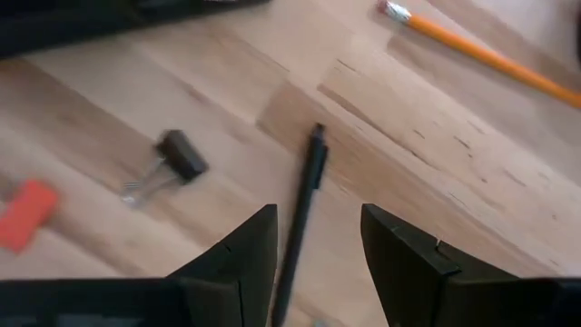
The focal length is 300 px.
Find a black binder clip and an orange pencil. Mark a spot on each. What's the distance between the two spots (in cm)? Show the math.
Black binder clip: at (178, 157), depth ≈ 18.5 cm
Orange pencil: at (549, 84), depth ≈ 20.0 cm
Offset across the image ≈ 25.3 cm
Depth offset = 20.0 − 18.5 = 1.5 cm
Straight-line distance = √(offset across the image² + depth offset²) = √(25.3² + 1.5²) = 25.3 cm
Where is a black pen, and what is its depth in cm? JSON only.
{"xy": [315, 158], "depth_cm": 19.3}
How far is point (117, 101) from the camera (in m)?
0.189
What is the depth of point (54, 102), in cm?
18.8
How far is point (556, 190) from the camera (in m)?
0.204
